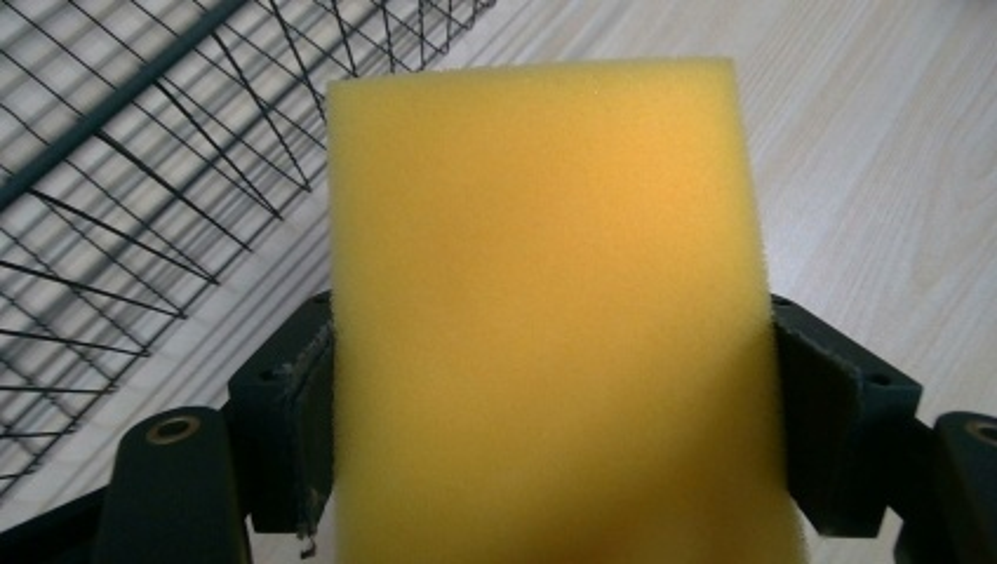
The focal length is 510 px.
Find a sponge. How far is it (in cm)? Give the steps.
Position in the image: (546, 318)
Opposite edges: (335, 318), (770, 310)
Span in the image = sqrt((770 - 335)^2 + (318 - 310)^2) = 435 px
Physical span: about 6.4 cm
Depth = focal length * physical span / span in the image = 510 * 6.4 / 435 = 7.5 cm
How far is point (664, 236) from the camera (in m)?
0.07
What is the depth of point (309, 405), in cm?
6.7
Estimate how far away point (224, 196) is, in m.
0.16
